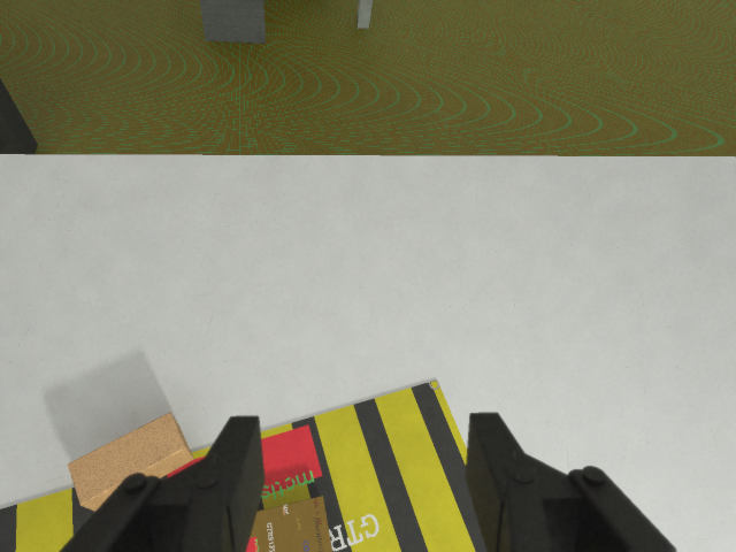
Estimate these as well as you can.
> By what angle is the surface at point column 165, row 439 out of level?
Roughly 0°.
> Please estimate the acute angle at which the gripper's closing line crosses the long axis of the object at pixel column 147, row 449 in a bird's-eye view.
Roughly 32°.
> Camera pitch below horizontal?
Roughly 56°.
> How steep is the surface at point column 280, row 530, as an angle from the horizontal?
Roughly 0°.
